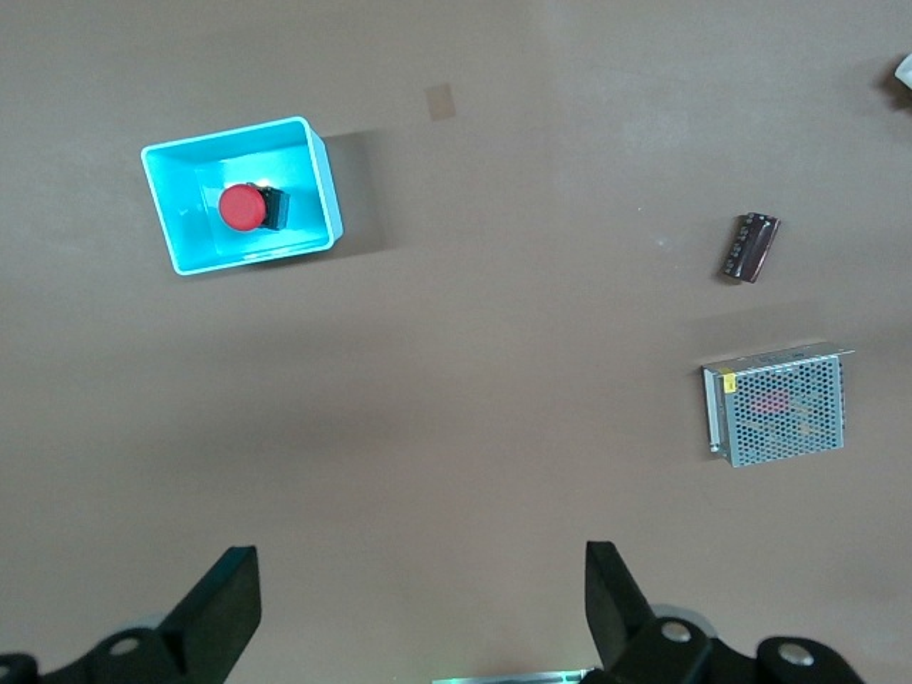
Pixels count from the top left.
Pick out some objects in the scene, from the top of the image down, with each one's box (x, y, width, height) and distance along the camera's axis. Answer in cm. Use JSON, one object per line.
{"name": "blue plastic bin", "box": [141, 117, 202, 158], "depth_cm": 50.6}
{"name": "metal power supply", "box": [703, 342, 148, 125], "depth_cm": 53.3}

